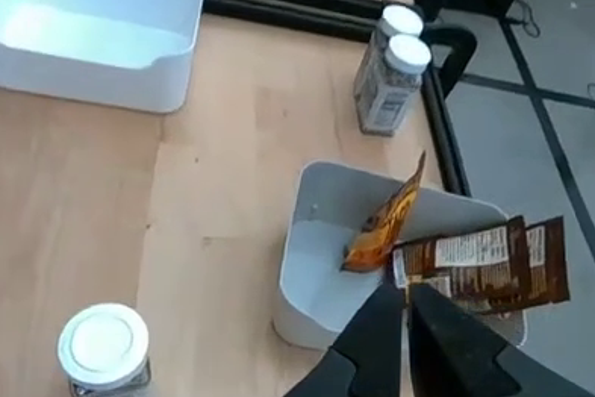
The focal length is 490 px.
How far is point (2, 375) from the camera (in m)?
0.33
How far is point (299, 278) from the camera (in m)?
0.43
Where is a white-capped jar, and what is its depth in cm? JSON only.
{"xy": [105, 338], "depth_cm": 26.0}
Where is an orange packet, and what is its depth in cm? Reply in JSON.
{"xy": [367, 255], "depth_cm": 42.7}
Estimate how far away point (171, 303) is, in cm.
38.8
